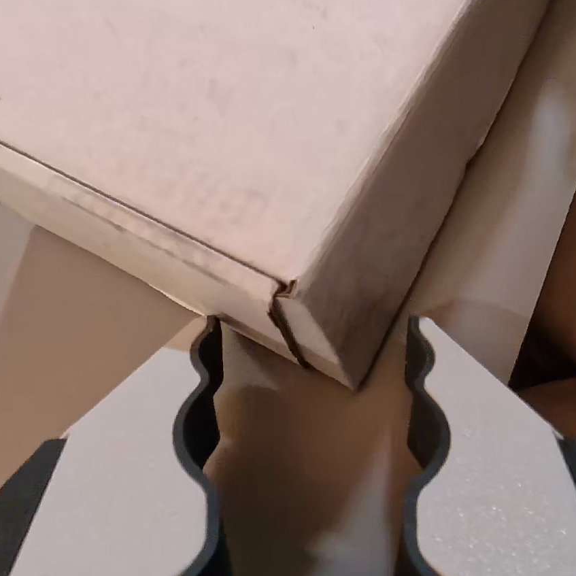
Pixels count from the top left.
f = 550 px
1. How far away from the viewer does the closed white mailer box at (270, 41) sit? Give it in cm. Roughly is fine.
13
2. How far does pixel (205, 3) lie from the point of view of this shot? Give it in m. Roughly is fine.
0.14
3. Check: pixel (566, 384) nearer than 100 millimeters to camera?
No
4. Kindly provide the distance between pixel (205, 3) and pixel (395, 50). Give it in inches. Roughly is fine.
2
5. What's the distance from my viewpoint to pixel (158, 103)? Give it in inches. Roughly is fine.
5
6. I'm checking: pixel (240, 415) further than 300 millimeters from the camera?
No
